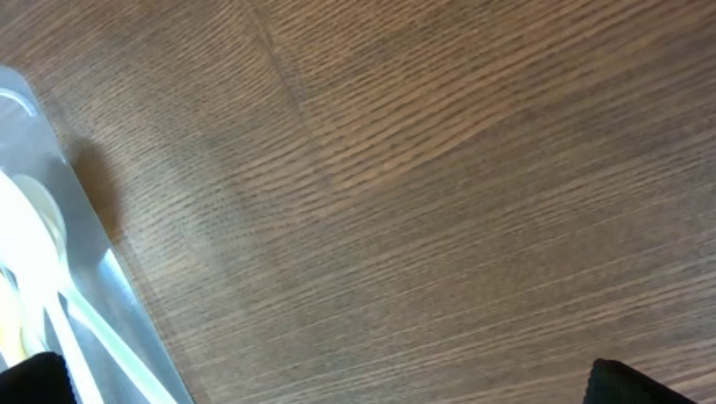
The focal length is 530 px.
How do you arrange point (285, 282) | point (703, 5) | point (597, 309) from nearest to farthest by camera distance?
point (703, 5) < point (597, 309) < point (285, 282)

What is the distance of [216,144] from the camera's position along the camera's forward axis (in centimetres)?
23.3

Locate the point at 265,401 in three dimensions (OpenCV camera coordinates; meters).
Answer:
(-0.044, 0.095, 0.254)

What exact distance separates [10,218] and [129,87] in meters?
0.082

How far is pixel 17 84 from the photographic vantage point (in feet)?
0.808

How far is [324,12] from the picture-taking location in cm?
21.3

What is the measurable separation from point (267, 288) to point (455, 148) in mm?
105

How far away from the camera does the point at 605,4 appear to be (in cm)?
19.3

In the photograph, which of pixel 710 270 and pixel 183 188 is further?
pixel 183 188

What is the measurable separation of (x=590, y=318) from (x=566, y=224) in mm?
39

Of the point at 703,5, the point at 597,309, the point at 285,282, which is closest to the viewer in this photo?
the point at 703,5

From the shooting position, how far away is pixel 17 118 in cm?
25.0

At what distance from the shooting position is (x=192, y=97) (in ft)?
0.760

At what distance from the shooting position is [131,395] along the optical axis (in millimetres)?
265

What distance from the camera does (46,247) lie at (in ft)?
0.780

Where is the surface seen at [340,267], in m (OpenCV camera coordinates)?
(-0.008, 0.028, 0.233)

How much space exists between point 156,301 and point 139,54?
0.118 meters

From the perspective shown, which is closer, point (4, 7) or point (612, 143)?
point (612, 143)

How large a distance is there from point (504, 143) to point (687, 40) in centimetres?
7.1

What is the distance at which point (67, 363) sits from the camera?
0.260 m

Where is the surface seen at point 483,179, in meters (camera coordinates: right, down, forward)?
(0.049, -0.009, 0.213)

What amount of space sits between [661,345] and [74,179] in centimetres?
26.7

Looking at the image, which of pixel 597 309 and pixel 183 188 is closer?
pixel 597 309
